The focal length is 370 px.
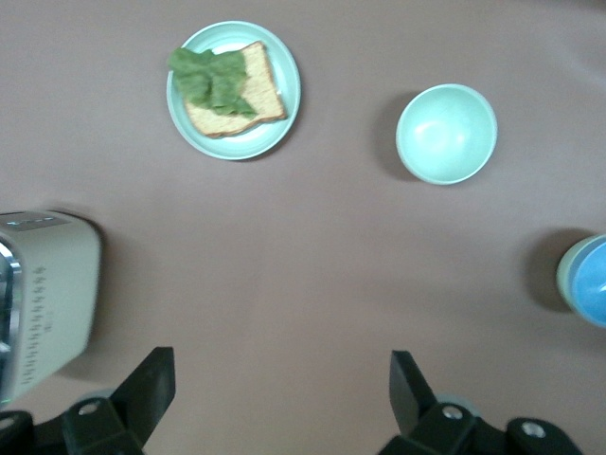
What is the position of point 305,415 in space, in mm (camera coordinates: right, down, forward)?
(-1, 319, 633)

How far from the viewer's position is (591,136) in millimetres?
544

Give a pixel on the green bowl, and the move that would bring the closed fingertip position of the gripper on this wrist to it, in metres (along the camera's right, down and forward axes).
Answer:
(564,276), offset (0.383, 0.002, 0.360)

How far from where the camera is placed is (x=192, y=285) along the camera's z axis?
0.615m

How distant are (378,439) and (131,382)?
62.4 cm

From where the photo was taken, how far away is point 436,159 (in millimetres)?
550

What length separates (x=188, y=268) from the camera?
0.611 m

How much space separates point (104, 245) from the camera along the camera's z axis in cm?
61.4

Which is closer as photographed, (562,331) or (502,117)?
(502,117)

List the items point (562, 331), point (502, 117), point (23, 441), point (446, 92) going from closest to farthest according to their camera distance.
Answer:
point (23, 441), point (446, 92), point (502, 117), point (562, 331)

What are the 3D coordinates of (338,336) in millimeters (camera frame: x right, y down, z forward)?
(54, 175, 610)

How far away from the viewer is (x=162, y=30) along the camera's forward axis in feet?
1.838

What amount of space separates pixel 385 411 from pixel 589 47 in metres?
0.642

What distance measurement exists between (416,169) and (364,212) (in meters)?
0.104

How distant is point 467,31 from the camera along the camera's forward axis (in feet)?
1.755

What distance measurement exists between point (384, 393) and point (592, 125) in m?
0.528

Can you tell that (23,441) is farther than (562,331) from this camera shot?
No

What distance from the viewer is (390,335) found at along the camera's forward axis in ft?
1.984
